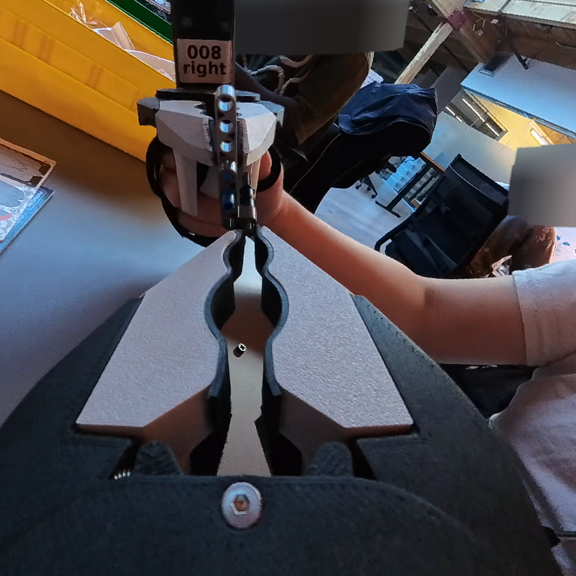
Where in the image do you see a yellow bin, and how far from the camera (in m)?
(39, 36), 0.288 m

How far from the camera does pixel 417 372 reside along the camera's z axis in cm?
7.9

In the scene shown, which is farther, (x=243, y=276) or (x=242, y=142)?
(x=243, y=276)

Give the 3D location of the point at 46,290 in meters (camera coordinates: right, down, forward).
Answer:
(-0.154, 0.001, 0.207)

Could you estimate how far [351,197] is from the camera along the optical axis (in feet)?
14.978

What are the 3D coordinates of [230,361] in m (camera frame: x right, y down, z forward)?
(-0.046, 0.055, 0.269)

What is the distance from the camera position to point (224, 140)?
12.8 centimetres

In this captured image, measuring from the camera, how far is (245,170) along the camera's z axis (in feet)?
0.482

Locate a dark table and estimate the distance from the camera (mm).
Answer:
(70, 206), 269 mm

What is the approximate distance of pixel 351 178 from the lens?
1334 millimetres

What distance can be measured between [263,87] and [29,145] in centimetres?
78.4

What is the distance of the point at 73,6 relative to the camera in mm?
394

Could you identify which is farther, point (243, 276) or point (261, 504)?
point (243, 276)

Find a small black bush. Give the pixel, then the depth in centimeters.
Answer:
(241,347), 28.6 centimeters

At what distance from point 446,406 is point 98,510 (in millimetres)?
62

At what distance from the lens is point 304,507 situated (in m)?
0.053

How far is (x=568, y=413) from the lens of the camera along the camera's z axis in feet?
1.223

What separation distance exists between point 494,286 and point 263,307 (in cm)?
38.9

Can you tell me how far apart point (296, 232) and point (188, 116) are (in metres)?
0.184
